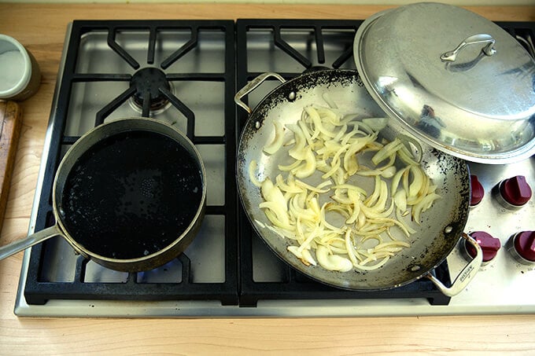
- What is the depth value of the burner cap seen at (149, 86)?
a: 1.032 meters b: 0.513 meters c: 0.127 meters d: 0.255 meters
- a
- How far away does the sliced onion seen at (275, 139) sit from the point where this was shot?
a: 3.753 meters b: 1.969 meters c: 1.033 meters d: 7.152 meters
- c
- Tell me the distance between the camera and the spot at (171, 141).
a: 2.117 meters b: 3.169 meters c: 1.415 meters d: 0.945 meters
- d
